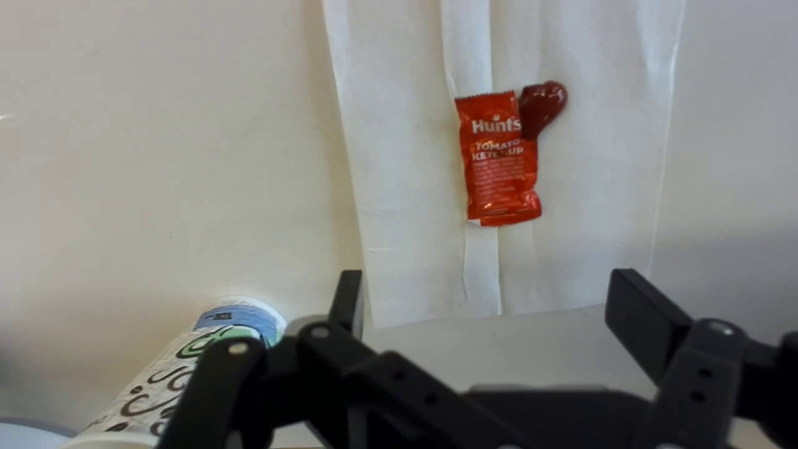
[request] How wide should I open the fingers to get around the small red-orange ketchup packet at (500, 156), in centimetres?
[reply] My estimate is 3.6 centimetres.
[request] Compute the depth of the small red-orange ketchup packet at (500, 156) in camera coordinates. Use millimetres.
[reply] The depth is 229 millimetres.
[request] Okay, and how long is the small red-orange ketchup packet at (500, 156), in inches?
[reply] Somewhere around 2.7 inches.
